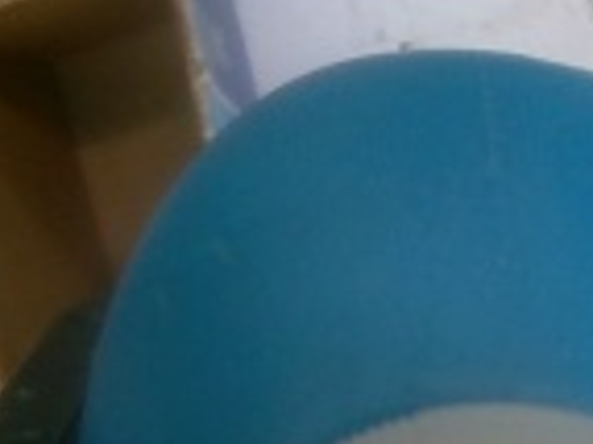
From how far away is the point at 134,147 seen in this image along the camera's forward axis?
448 mm

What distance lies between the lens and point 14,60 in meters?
0.40

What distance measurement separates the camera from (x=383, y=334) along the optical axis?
8.0cm

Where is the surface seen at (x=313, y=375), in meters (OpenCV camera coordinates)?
(0.001, 0.014, 0.079)

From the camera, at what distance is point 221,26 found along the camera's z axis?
375mm

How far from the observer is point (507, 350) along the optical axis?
0.08 metres

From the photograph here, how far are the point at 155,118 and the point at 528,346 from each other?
38.3cm

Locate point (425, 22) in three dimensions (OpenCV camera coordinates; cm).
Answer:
(6.2, -9.4, 44.0)

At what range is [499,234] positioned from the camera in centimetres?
8.4

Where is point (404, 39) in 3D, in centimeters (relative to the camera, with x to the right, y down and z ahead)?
(5.2, -8.7, 44.1)

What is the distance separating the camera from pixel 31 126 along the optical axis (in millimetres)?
398

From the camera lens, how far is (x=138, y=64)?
443mm

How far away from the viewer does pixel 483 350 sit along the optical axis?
0.08 metres
